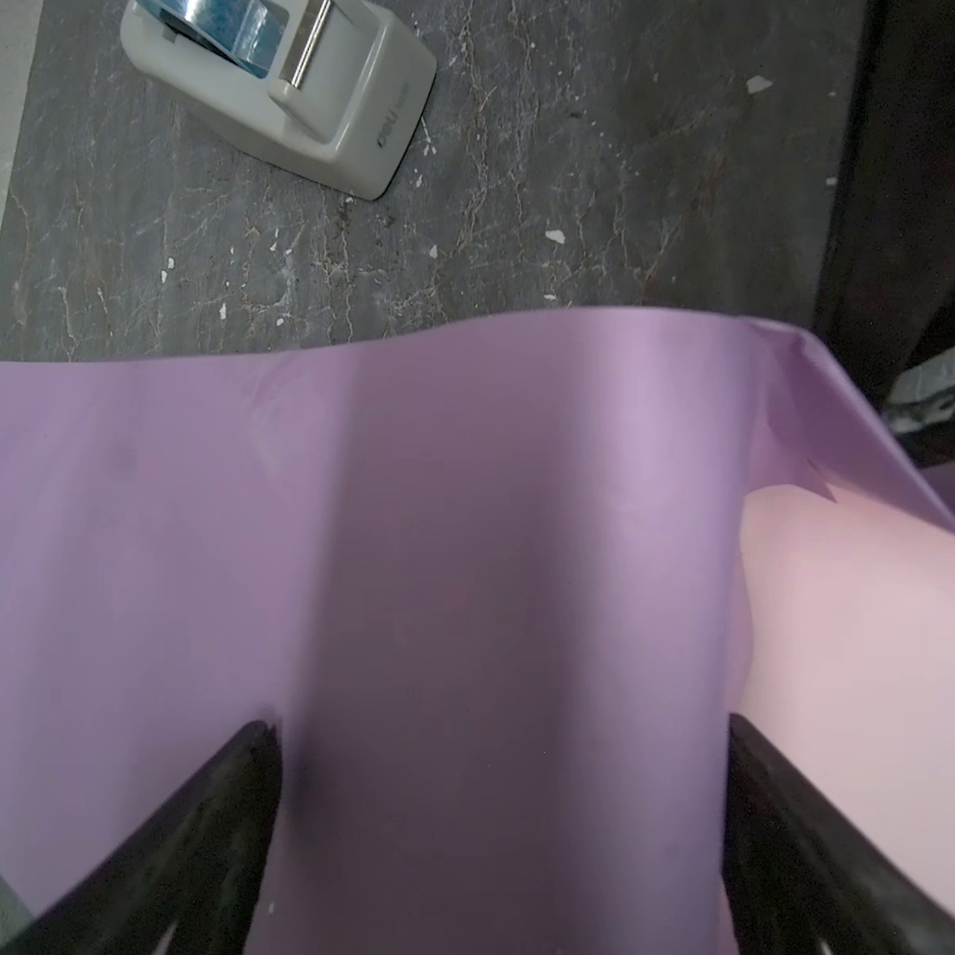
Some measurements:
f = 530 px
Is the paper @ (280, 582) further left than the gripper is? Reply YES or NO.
YES.
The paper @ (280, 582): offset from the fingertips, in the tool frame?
Left by 1.5 inches, up by 1.0 inches, forward by 0.6 inches.
